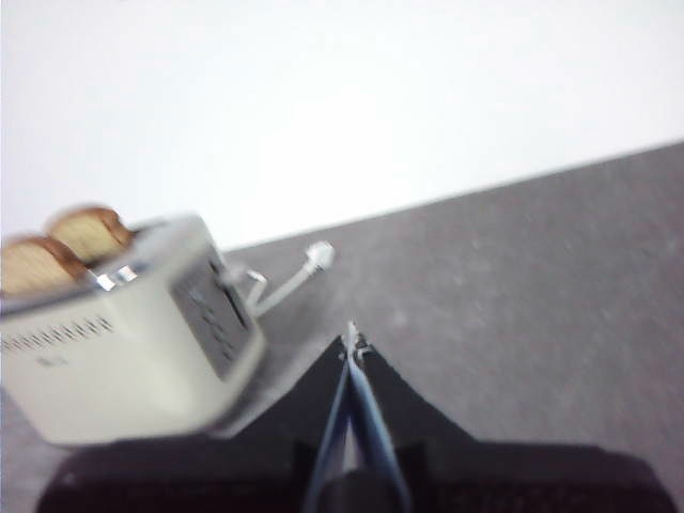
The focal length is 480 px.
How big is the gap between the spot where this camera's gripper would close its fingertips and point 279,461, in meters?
0.079

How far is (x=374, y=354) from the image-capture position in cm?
11.5

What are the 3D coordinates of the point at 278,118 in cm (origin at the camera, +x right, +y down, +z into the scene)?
(-12.1, -23.0, 80.9)

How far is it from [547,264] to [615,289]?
8.5 centimetres

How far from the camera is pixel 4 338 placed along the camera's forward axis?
1.428ft

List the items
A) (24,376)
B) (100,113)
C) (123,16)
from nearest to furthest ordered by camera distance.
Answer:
(24,376)
(123,16)
(100,113)

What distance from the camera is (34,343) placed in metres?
0.430

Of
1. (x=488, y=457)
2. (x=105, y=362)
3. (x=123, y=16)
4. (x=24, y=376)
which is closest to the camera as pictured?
(x=488, y=457)

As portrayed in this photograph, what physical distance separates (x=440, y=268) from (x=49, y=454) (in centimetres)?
49.5

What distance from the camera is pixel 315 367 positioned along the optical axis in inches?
4.27

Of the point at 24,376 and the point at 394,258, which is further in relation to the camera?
the point at 394,258

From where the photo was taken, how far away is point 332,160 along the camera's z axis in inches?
32.50

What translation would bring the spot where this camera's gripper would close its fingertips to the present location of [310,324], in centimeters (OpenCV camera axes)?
(-4.9, 6.0, 45.7)

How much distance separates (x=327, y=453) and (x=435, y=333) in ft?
1.328

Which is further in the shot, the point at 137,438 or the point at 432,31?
the point at 432,31

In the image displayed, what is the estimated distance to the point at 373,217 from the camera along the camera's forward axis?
2.788ft

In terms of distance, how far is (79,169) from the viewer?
3.083 ft

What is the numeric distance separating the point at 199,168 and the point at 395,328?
552 mm

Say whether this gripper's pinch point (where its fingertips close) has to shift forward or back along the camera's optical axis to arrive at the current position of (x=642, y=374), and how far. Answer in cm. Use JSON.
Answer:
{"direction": "forward", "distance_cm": 21.6}

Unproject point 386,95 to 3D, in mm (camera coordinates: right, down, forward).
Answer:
(56, -248, 751)

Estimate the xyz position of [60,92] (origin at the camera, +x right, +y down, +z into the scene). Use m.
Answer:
(-0.522, -0.292, 0.870)

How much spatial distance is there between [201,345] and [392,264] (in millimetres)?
300

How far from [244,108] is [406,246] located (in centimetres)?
37.1

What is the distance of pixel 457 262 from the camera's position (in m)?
0.596

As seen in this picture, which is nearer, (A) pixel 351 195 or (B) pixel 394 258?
(B) pixel 394 258

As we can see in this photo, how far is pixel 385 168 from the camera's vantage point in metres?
0.810

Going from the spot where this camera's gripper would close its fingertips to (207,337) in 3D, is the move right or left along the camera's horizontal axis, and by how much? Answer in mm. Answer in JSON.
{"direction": "left", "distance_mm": 133}
